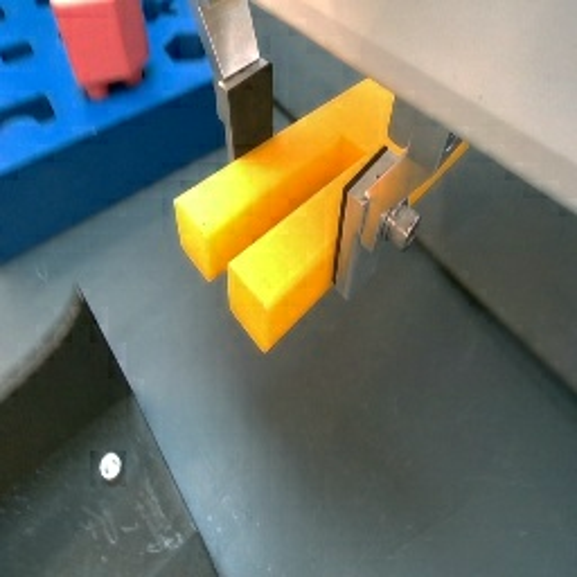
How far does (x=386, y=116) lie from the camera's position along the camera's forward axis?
6.61 inches

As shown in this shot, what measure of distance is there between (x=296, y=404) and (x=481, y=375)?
0.118 meters

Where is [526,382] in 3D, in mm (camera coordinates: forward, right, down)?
(219, 154, 44)

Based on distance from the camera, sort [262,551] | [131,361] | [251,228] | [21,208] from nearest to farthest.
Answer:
[251,228] < [262,551] < [131,361] < [21,208]

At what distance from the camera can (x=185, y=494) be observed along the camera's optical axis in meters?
0.182

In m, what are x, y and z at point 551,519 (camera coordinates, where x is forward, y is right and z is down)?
(0.183, 0.141, 0.091)

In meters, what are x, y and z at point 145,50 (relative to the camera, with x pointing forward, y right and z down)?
(0.263, -0.103, -0.134)

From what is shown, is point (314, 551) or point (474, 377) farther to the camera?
point (474, 377)

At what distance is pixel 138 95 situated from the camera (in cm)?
26.3

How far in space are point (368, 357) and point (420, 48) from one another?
17.3 cm

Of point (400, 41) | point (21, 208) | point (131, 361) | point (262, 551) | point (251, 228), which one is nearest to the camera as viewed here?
point (400, 41)

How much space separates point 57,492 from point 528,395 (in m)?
0.269

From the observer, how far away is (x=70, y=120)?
24.7 centimetres

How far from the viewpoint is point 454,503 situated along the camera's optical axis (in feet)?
0.606

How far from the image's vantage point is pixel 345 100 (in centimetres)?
17.4

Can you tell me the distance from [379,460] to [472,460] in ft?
0.172

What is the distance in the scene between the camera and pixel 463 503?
0.185 metres

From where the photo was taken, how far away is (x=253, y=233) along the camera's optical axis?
0.469 ft

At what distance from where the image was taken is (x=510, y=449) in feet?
0.653

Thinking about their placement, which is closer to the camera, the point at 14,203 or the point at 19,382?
the point at 19,382

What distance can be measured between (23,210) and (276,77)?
0.763ft

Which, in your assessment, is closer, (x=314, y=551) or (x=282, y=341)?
(x=314, y=551)

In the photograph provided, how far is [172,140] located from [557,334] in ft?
0.948
